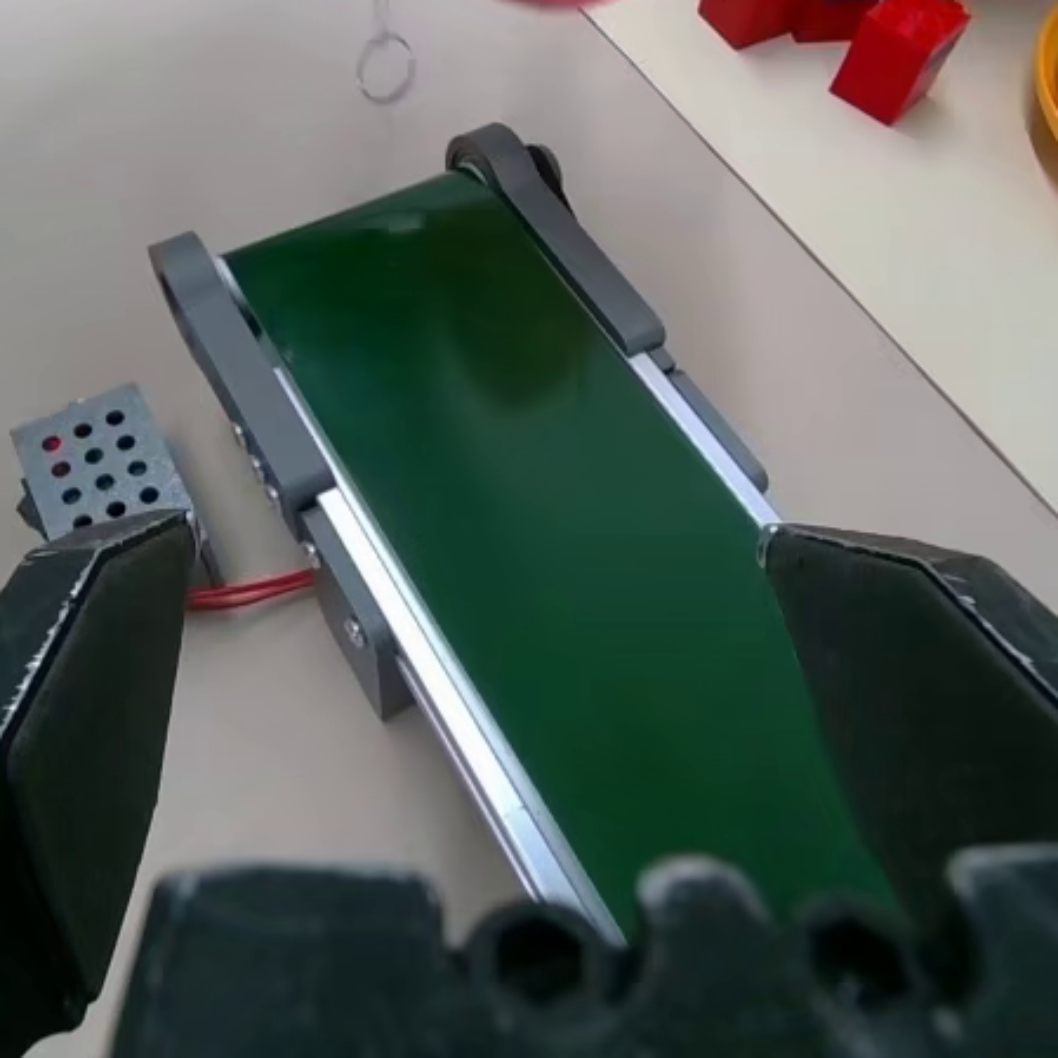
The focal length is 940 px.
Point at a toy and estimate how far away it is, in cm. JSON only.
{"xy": [910, 31], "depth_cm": 35.5}
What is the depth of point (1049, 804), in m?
0.06
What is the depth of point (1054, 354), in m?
0.33
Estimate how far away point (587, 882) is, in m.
0.18
